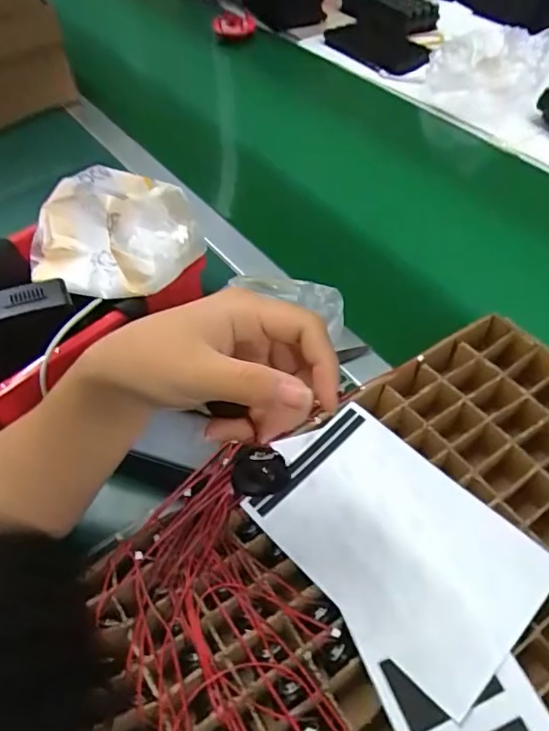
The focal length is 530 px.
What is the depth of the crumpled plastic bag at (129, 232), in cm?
48.6
